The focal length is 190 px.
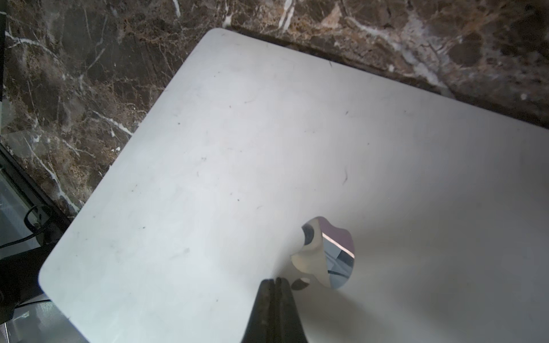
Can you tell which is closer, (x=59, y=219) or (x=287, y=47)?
(x=287, y=47)

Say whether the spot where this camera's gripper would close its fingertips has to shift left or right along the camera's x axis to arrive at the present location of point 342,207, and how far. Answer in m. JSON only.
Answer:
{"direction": "right", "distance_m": 0.037}

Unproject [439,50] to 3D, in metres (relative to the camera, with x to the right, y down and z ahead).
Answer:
(0.105, -0.074, 0.120)

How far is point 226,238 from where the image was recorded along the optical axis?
0.108m

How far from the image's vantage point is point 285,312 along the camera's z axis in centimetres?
6.9

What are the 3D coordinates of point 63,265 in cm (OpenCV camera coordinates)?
(-13.9, 5.5, 12.7)

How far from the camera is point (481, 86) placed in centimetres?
11.5

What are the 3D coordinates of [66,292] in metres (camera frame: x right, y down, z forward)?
(-0.129, 0.068, 0.121)

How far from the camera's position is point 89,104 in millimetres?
257

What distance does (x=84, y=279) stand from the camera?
0.120 m

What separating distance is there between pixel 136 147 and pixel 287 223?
11.6cm

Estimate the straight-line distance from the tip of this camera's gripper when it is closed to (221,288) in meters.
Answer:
0.029

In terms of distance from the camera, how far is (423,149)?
11.0cm

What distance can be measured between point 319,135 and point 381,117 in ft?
0.132

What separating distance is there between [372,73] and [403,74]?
0.061 feet

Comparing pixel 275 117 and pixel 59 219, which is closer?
pixel 275 117

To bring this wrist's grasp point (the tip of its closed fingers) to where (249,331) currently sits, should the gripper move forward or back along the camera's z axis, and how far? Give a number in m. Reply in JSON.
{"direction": "back", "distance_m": 0.034}

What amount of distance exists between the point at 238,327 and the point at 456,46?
195mm

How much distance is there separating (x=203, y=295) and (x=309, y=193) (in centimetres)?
7.6

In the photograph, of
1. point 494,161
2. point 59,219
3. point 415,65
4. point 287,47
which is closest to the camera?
point 494,161

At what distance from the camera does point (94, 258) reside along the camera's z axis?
0.120m

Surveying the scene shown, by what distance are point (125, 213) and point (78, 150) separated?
25.1cm

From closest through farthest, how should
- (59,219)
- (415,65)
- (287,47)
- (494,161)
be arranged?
(494,161) < (415,65) < (287,47) < (59,219)

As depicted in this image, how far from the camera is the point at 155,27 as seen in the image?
7.88 inches

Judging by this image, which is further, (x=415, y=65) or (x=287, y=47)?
(x=287, y=47)

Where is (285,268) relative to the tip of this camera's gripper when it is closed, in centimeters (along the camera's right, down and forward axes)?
(0.7, -0.6, 0.5)

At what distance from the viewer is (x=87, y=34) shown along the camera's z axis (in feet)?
0.794
